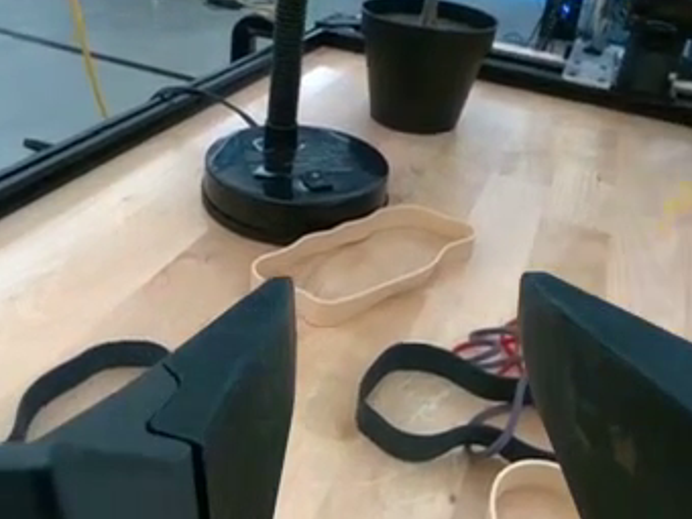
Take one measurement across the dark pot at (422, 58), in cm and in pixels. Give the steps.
Actual size ≈ 9.7 cm
Edges: (367, 65), (481, 65)
Size in pixels = 481 - 367 = 114 px
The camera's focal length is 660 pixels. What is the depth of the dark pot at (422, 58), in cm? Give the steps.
Distance = focal length × actual size / size in pixels = 660 × 9.7 / 114 = 56.2 cm
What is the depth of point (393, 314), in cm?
35.6
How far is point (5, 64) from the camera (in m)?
2.996
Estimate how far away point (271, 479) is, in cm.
8.5
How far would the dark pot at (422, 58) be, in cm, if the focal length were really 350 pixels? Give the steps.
Distance = focal length × actual size / size in pixels = 350 × 9.7 / 114 = 29.8 cm
